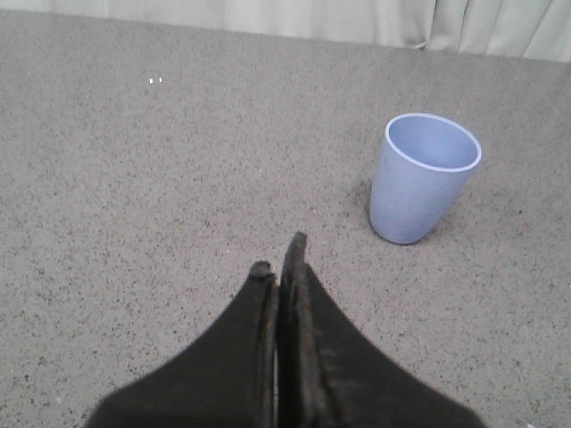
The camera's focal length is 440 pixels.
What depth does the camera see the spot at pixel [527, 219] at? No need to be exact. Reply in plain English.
About 0.46 m from the camera.
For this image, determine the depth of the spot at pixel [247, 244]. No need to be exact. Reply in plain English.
Estimated at 0.39 m.
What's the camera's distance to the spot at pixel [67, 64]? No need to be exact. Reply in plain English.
Close to 0.58 m.
